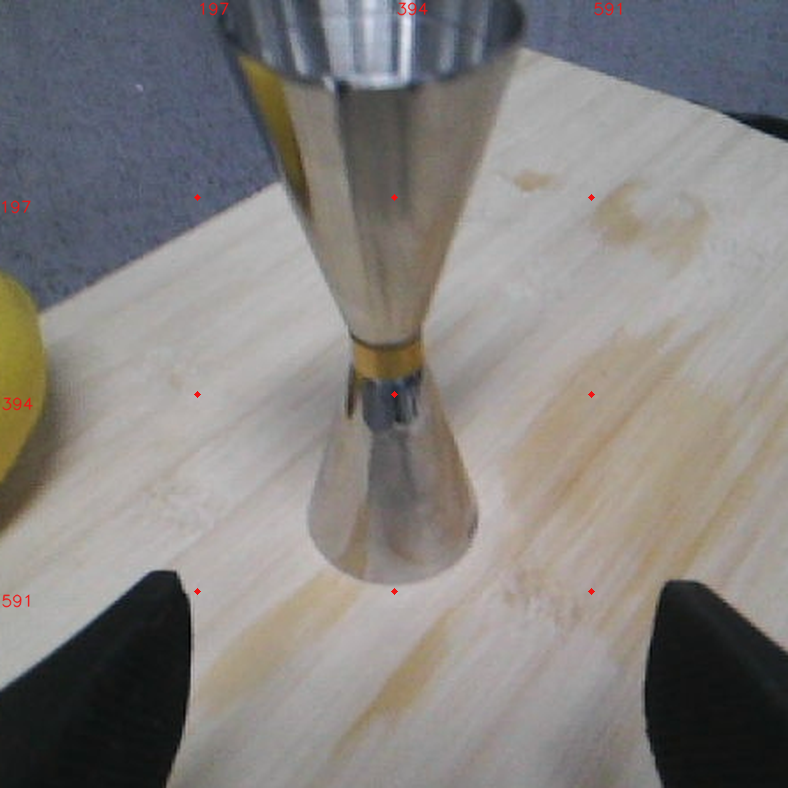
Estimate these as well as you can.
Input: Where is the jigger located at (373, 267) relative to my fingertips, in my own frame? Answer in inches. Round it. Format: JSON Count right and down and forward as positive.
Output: {"right_in": 0, "down_in": -2, "forward_in": 2}
